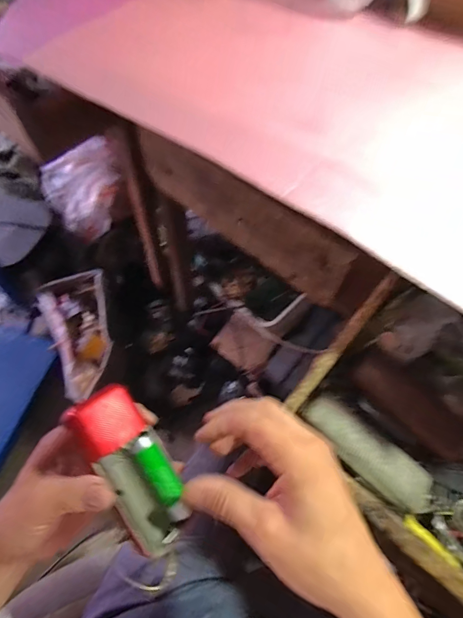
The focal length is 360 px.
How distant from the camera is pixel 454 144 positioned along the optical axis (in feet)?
1.35

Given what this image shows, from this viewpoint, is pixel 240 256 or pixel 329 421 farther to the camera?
pixel 240 256

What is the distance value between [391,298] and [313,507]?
304mm

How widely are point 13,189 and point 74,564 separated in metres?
1.08

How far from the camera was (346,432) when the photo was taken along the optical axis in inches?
15.95

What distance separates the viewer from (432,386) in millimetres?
462

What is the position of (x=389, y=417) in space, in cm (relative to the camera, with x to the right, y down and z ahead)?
(19.4, 13.3, 43.9)

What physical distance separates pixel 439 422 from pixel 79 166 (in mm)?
1175

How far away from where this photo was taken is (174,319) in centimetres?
113.4

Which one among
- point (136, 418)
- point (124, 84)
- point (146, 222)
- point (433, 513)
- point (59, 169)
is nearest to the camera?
point (136, 418)

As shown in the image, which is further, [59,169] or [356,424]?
[59,169]

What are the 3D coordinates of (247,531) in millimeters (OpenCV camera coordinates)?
(10, 138, 221)

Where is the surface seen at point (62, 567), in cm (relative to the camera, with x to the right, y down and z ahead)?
(-23.9, 36.5, 50.4)

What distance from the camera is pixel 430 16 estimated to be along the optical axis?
1.686 ft

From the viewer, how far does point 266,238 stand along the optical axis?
20.83 inches

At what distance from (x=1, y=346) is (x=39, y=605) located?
74.2 cm

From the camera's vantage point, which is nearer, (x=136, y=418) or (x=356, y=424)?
(x=136, y=418)

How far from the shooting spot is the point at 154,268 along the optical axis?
1.06 m

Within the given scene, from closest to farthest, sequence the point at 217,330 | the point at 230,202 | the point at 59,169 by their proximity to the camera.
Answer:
the point at 230,202 → the point at 217,330 → the point at 59,169

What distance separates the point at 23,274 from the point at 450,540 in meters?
1.14

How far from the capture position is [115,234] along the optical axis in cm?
121.2

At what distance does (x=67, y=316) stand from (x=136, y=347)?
0.21 metres

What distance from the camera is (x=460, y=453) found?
1.377 ft
